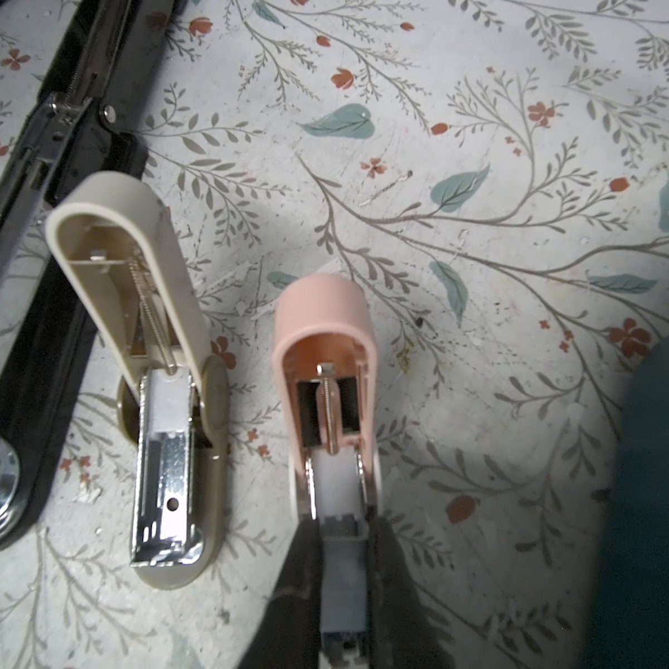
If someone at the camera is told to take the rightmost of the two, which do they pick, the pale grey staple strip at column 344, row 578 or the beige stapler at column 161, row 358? the pale grey staple strip
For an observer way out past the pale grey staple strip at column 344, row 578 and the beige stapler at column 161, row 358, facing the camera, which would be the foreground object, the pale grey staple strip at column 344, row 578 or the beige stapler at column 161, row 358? the beige stapler
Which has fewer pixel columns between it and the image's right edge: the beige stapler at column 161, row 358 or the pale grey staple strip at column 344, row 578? the pale grey staple strip
